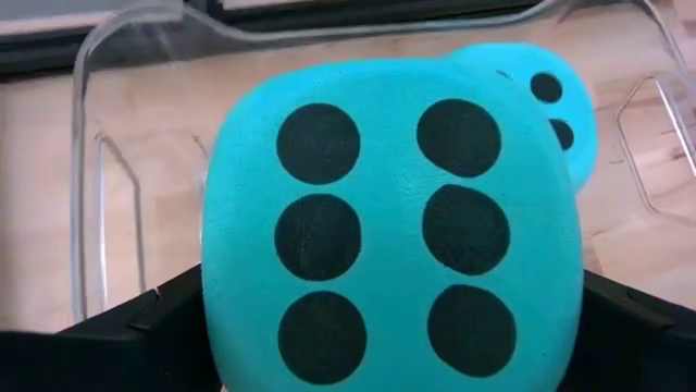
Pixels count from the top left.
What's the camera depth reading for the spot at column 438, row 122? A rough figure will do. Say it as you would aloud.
sixty-seven millimetres
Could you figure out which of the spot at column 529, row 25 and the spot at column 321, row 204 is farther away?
the spot at column 529, row 25
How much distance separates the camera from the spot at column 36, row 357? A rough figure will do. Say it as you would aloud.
thirty-nine millimetres
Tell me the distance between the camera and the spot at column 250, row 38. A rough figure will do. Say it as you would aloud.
two hundred forty-five millimetres
